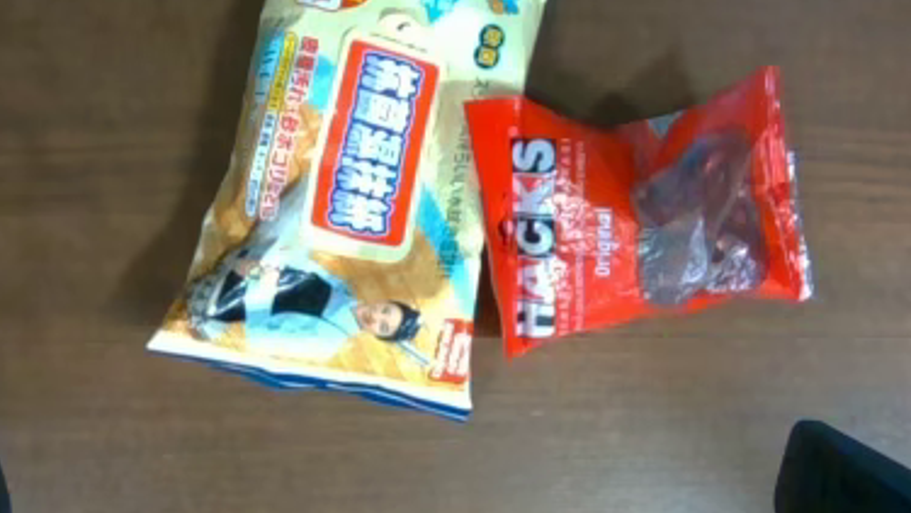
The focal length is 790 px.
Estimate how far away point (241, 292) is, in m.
0.316
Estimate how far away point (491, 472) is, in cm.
35.7
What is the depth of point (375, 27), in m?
0.345
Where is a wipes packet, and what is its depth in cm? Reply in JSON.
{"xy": [329, 300], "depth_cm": 32.1}
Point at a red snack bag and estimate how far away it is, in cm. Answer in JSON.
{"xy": [642, 217], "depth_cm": 34.4}
